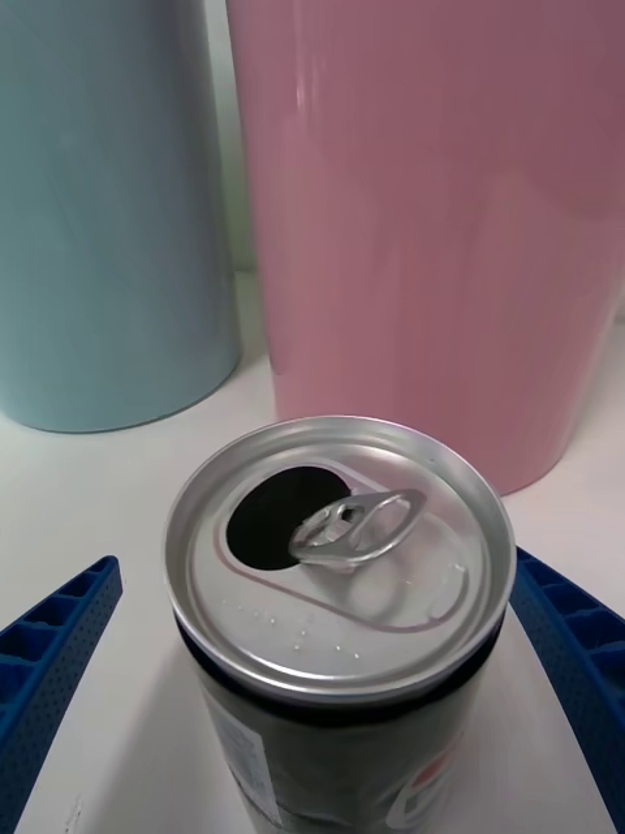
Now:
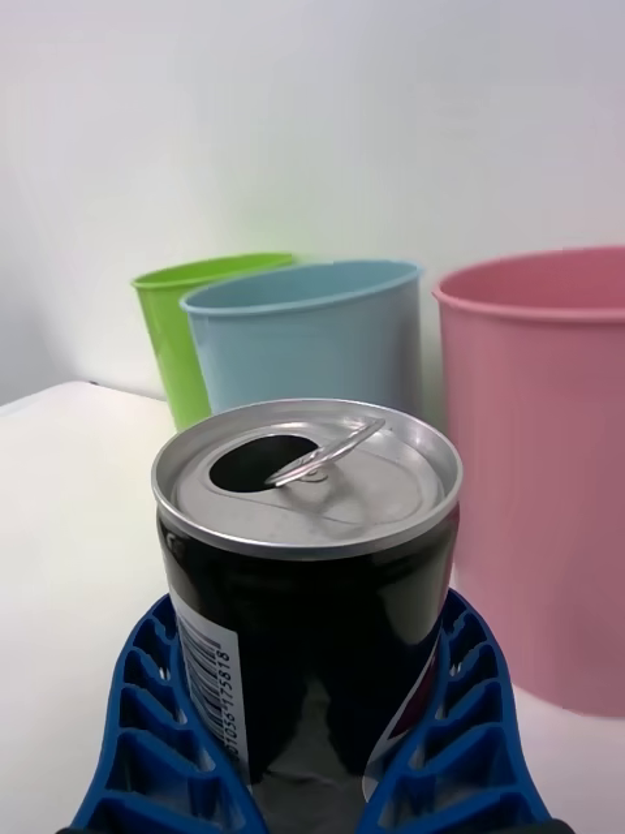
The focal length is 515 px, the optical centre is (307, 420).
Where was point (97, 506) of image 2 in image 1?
out of view
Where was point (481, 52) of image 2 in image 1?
out of view
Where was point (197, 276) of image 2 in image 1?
out of view
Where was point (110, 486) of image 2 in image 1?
out of view
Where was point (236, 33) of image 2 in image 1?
out of view
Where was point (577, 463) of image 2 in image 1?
[440, 60]
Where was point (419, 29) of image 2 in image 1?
out of view
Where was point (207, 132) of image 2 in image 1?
out of view
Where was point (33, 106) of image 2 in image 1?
out of view
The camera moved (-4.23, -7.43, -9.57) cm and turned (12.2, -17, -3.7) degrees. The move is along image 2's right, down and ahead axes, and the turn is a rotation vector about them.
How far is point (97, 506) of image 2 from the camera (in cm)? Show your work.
Same point in image 1: out of view, so can't triangulate
Estimated depth ≈ 55.0 cm
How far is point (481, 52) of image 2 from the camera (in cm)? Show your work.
Same point in image 1: out of view, so can't triangulate
Estimated depth ≈ 35.8 cm
